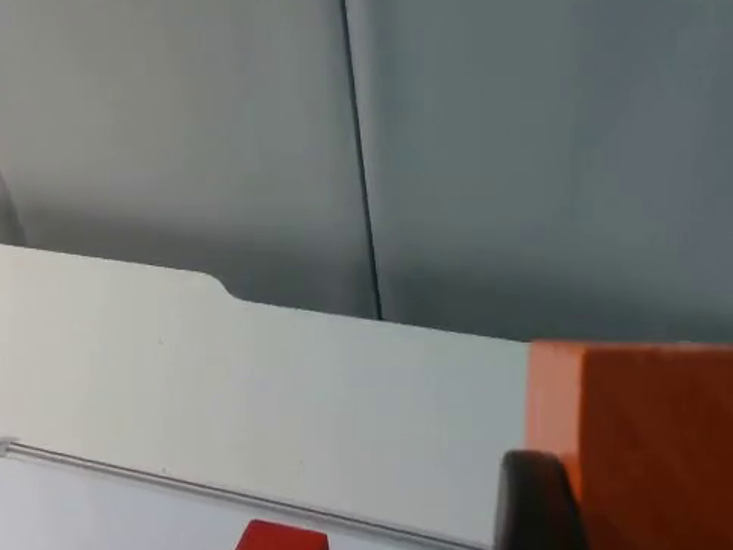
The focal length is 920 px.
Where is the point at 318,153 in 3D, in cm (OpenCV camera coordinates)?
(-4.0, -10.2, 77.5)

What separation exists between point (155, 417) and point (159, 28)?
310 mm

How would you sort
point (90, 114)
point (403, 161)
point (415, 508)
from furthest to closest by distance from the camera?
point (90, 114)
point (403, 161)
point (415, 508)

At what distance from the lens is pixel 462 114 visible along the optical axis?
70.1 cm

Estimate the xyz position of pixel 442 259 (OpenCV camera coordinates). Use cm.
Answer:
(6.7, -1.3, 80.2)

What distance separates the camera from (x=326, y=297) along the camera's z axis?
884mm

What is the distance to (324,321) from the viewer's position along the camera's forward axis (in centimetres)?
79.3

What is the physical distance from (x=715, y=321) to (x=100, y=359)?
19.96 inches

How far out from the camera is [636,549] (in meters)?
0.102

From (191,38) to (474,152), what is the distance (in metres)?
0.245

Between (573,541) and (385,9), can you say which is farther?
(385,9)

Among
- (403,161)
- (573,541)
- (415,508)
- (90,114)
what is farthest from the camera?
(90,114)

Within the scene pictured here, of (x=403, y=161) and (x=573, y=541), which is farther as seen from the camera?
(x=403, y=161)

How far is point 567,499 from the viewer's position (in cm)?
10.2

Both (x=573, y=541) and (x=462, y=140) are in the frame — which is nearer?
(x=573, y=541)

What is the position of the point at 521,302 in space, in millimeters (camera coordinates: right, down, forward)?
(136, 24, 803)

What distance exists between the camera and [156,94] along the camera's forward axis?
2.617 ft

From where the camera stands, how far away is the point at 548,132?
0.685 meters

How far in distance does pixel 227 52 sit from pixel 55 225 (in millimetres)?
327

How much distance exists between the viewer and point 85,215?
0.936 metres

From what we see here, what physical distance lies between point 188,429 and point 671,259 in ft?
1.301

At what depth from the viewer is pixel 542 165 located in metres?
0.706

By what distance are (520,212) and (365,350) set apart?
17.0cm
